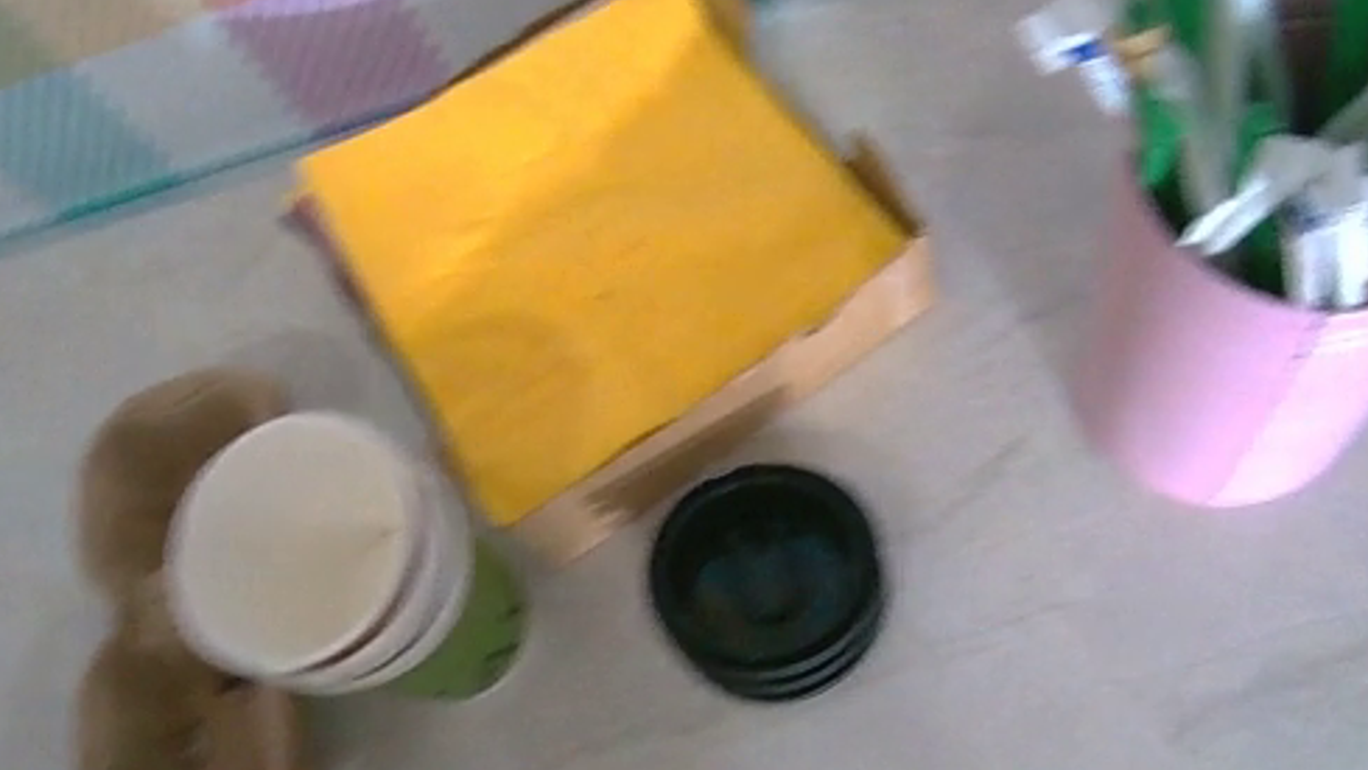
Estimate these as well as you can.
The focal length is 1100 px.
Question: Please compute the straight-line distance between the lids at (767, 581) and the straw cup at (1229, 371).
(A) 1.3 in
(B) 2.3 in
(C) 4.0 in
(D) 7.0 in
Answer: (D)

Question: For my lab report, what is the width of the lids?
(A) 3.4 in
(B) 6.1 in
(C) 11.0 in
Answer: (A)

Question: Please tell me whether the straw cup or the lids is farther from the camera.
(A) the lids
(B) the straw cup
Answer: (A)

